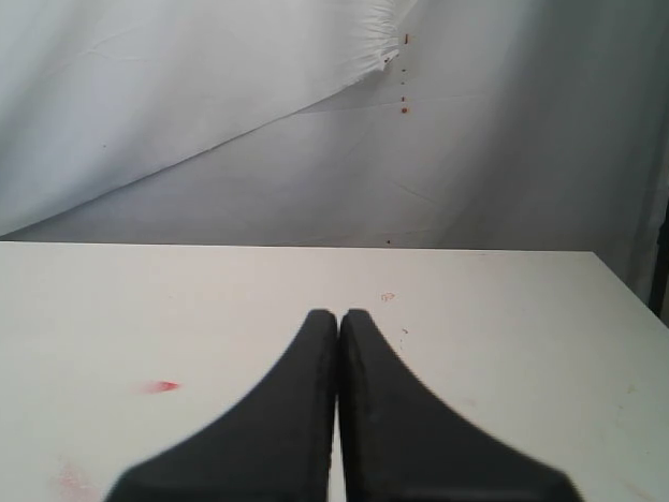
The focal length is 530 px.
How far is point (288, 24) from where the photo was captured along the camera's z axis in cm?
85.4

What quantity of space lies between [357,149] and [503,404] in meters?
0.593

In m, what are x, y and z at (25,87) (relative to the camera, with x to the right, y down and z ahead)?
(-0.525, -0.278, 0.891)

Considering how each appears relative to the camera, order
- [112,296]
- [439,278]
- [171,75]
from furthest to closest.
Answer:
[171,75]
[439,278]
[112,296]

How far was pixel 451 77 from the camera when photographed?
894 mm

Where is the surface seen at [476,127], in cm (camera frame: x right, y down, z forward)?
(24.8, -21.8, 92.4)

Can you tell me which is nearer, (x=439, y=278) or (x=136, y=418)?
(x=136, y=418)

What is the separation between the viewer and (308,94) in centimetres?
90.0

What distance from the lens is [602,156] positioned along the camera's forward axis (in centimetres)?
93.5

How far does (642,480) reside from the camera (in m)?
0.378

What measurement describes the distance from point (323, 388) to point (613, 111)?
0.984 metres

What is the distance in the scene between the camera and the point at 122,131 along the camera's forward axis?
92.4 cm

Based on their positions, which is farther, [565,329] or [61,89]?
[61,89]

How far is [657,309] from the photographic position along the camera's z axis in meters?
0.948

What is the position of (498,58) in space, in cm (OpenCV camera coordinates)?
(27.5, -32.3, 88.0)

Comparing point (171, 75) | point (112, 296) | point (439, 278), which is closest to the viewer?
point (112, 296)

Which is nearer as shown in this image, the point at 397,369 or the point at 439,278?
the point at 397,369

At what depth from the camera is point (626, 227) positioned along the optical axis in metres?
0.985

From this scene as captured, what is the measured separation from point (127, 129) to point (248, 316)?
1.755 feet

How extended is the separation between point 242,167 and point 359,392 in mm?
908

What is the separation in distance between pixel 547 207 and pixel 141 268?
0.713m

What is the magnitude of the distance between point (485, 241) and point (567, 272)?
35.1 centimetres

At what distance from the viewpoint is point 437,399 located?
7.9 centimetres
